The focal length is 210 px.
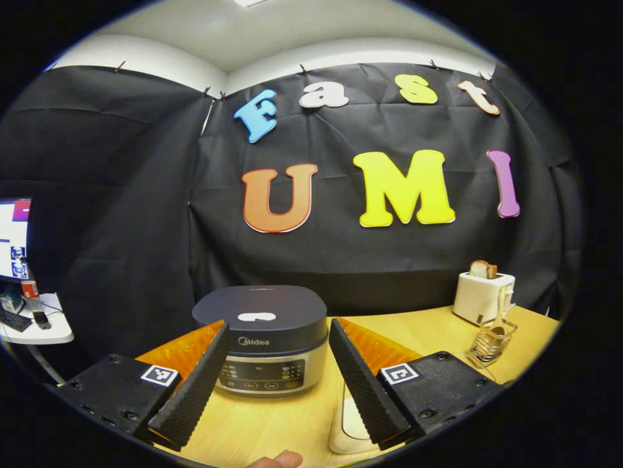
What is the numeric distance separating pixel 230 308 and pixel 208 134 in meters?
1.028

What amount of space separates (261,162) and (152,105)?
2.301 feet

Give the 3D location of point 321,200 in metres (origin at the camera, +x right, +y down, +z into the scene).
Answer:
(0.036, -0.129, 0.695)

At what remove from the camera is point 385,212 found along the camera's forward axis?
0.632m

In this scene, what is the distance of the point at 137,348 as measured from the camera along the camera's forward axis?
0.482 m

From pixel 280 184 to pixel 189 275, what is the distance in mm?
577

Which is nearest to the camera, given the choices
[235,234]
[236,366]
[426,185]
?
[236,366]

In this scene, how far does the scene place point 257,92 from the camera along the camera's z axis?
2.735ft

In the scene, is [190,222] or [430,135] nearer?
[430,135]

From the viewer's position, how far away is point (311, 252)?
681 mm

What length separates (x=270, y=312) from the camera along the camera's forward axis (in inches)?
10.12

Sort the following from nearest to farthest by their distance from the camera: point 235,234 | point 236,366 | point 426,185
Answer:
1. point 236,366
2. point 426,185
3. point 235,234

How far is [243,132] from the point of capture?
833 millimetres

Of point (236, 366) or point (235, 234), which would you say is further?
point (235, 234)

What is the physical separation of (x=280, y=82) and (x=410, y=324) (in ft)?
4.389

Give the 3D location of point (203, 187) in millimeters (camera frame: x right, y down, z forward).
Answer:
(-468, -235, 791)

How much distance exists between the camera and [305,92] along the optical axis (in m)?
0.760

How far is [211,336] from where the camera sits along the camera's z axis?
0.353 ft

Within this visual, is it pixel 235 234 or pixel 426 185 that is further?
pixel 235 234

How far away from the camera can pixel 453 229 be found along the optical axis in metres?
0.560

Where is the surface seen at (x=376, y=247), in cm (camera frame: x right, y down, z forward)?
(21.0, 5.0, 63.6)

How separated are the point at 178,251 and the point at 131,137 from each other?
640 mm

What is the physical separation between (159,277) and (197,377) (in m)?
0.810
